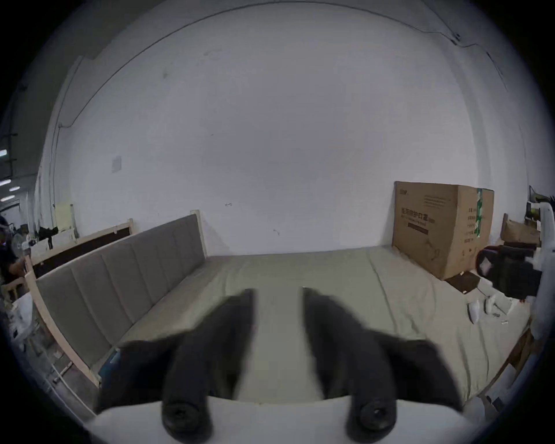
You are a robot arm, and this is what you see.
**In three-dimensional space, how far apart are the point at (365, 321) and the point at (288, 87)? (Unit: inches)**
56.2

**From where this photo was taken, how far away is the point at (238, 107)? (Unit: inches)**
38.5

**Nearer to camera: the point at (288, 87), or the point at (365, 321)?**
point at (365, 321)

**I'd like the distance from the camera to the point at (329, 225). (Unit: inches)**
44.3

